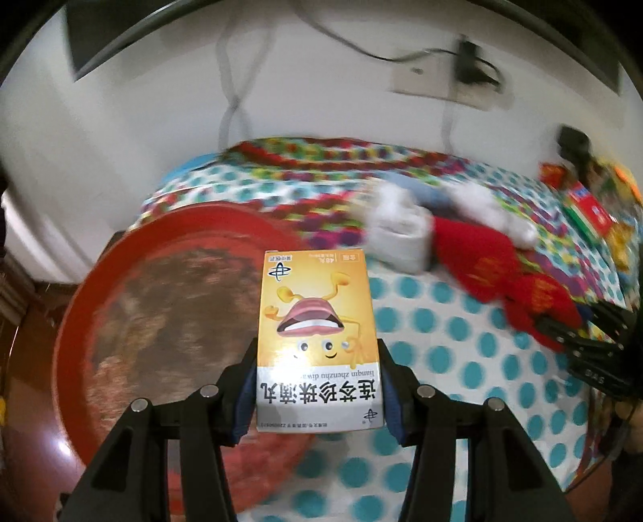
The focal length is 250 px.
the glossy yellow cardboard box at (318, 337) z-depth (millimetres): 99
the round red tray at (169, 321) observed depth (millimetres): 212
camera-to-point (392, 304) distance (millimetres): 209
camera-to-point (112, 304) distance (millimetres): 227
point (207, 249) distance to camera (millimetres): 265
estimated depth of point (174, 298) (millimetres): 227
